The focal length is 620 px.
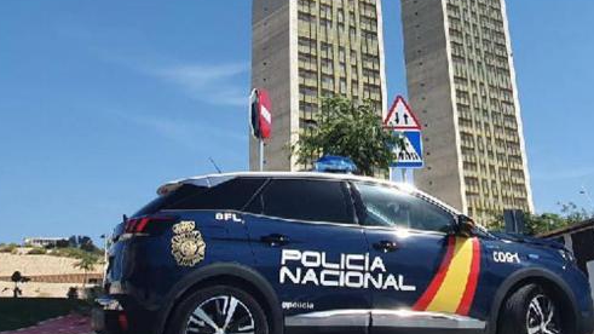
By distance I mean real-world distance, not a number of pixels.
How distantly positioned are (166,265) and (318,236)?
1243mm

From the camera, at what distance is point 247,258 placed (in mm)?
4790

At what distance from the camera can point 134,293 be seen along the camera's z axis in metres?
4.57

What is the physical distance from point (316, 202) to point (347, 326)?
3.45 feet

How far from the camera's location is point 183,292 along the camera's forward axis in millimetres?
4595

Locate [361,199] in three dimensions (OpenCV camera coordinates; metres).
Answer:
(0.57, 0.28, 5.52)

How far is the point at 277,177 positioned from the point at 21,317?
33.8 m

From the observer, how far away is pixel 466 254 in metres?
5.58

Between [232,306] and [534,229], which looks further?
[534,229]

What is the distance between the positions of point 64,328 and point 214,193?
25.4 meters

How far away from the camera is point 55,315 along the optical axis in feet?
123

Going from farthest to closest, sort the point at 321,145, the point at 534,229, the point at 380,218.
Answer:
the point at 534,229 → the point at 321,145 → the point at 380,218

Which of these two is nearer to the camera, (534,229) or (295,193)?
(295,193)

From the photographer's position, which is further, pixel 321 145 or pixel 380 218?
pixel 321 145

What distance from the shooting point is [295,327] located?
4826mm

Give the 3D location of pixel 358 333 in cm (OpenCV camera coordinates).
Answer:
(49, 133, 496)

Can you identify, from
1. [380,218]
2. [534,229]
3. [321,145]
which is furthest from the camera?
[534,229]

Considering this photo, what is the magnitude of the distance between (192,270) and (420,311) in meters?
1.96

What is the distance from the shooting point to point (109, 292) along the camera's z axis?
16.0 feet

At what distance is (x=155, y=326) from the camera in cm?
452

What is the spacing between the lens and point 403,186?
5766mm

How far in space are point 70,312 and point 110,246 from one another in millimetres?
36168

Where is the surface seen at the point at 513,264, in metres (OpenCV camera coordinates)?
(2.01, 0.90, 5.73)
